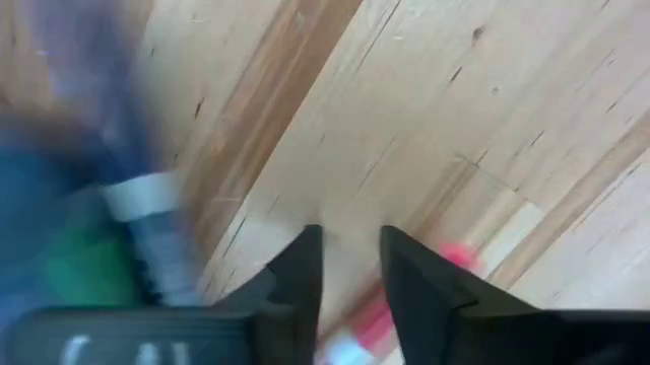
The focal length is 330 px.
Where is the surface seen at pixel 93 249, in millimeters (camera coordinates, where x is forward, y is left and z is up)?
(89, 64, -18)

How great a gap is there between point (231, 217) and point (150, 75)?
0.139 feet

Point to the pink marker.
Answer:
(453,258)

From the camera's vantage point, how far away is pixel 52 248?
0.086m

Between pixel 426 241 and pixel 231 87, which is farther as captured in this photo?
pixel 426 241

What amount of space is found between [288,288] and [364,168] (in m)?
0.043

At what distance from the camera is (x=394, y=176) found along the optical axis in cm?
9.5

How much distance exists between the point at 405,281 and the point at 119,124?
80mm

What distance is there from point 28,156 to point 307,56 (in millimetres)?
73

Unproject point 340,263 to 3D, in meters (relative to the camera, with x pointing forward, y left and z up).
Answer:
(0.106, -0.004, -0.025)

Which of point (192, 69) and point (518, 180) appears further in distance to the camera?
point (518, 180)

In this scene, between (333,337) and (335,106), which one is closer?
(335,106)

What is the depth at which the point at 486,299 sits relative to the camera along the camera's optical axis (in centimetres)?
6.1

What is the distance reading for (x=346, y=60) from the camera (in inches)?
3.23

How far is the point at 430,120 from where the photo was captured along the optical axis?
0.294ft

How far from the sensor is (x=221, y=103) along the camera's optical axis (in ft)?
0.268

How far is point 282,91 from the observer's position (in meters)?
0.084

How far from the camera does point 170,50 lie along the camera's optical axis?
7.5cm
